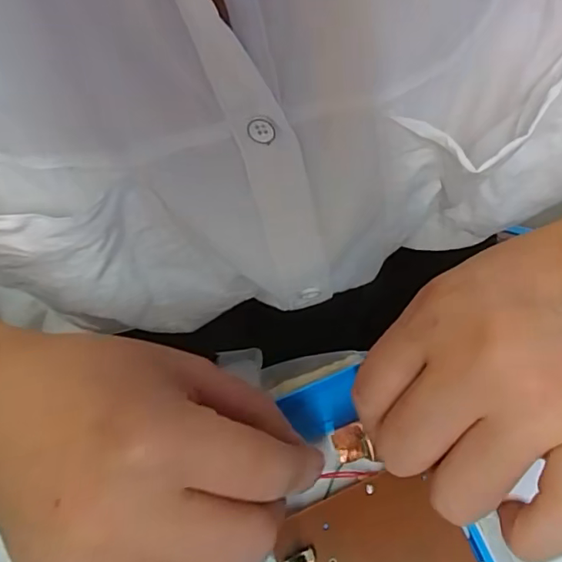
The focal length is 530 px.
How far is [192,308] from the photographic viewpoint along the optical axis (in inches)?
11.62

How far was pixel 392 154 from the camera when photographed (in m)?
0.223

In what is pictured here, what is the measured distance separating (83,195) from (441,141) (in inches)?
5.61

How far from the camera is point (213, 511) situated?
178mm

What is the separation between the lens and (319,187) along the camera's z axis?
22.9cm

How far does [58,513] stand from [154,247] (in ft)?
0.367

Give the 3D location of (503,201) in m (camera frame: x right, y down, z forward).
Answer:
(0.132, -0.047, 0.290)

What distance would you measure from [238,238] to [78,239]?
0.060 m

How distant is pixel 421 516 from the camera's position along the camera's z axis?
0.222m

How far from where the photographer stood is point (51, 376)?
19.4 centimetres

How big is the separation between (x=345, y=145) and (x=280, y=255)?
0.189ft

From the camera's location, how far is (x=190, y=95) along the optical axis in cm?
20.9

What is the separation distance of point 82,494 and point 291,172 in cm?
13.6

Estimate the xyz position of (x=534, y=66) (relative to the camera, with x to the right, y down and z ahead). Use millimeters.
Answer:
(122, -103, 232)

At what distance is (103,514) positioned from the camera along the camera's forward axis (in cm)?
17.2

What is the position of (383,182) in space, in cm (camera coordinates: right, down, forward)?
(4.8, -4.5, 23.4)

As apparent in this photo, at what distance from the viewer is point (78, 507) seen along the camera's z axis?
0.173m
